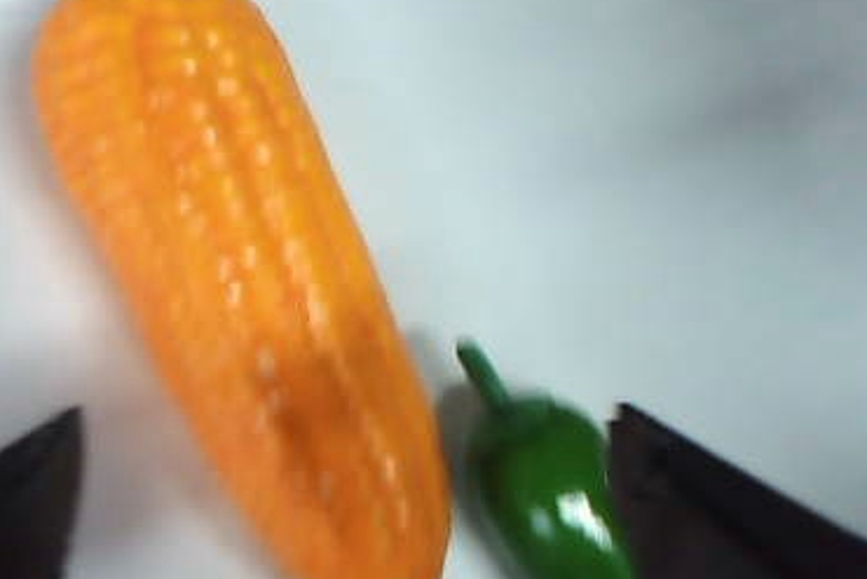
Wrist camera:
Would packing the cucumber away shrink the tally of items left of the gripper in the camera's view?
no
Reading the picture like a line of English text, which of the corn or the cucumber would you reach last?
the cucumber
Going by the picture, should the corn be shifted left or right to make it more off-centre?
left
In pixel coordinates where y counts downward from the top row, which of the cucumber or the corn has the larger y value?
the cucumber
